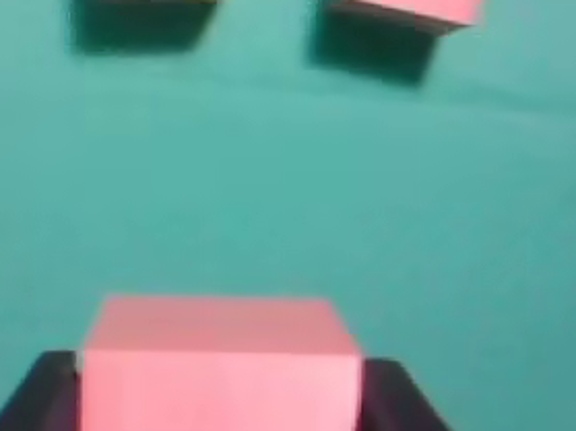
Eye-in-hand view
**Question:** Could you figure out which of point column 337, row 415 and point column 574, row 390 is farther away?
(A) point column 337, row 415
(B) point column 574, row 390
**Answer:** B

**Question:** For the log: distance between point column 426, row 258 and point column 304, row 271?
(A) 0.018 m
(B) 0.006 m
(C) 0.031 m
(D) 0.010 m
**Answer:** C

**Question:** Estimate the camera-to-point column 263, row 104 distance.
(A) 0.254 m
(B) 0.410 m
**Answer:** A

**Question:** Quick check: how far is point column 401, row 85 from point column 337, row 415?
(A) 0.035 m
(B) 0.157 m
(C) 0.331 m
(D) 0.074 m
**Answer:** B

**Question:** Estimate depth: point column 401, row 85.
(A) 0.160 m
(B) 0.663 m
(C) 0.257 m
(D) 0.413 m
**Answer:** C

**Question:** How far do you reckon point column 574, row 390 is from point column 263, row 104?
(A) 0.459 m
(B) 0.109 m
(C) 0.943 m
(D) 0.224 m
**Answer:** B

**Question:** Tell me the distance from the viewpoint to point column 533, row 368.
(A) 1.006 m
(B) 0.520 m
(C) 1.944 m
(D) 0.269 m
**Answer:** D

